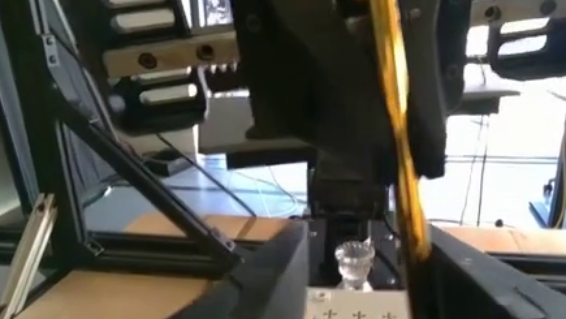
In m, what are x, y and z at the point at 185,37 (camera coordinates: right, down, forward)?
(-0.034, -0.043, 0.153)

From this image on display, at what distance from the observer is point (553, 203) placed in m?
2.228

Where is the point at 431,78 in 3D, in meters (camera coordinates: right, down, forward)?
(0.031, -0.017, 0.084)

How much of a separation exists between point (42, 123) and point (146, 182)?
0.137m

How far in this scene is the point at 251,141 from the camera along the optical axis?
913 millimetres

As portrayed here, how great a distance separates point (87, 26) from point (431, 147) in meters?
0.125

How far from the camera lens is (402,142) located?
8.4 centimetres

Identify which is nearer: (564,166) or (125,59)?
(125,59)

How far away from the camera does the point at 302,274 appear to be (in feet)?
0.291

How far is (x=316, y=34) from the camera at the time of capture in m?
0.106

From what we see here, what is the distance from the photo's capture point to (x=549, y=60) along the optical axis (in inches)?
5.99

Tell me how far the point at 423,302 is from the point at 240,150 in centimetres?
82.0

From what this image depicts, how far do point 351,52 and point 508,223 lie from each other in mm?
2691

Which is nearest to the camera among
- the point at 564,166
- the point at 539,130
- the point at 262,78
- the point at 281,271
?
the point at 281,271

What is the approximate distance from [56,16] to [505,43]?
0.505m

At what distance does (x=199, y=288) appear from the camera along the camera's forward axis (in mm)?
523

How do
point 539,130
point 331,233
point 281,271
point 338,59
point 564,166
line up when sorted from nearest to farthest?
point 281,271 → point 338,59 → point 331,233 → point 564,166 → point 539,130

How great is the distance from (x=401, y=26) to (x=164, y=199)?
0.467 meters

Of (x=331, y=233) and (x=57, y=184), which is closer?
(x=331, y=233)

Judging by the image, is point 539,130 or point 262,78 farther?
point 539,130

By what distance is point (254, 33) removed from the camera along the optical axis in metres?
0.130

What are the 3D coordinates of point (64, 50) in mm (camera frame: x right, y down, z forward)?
(-262, -132, 536)

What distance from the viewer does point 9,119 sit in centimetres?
243.8
